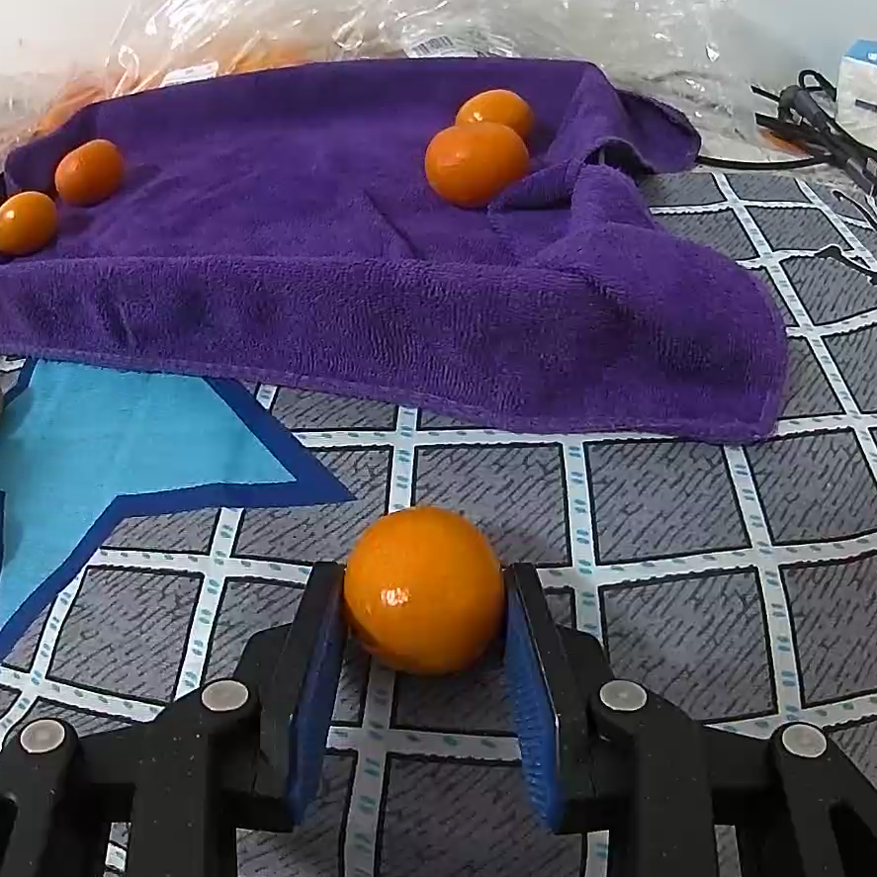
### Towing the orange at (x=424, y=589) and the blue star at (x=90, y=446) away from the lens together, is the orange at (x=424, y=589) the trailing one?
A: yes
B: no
A: yes

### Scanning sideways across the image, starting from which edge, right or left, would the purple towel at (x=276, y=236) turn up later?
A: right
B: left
A: right

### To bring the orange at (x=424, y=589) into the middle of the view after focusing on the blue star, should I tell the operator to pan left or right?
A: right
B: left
A: right

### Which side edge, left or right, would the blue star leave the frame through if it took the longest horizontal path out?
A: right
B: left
A: right

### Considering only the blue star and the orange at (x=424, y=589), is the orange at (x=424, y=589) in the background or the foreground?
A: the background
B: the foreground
B: the foreground

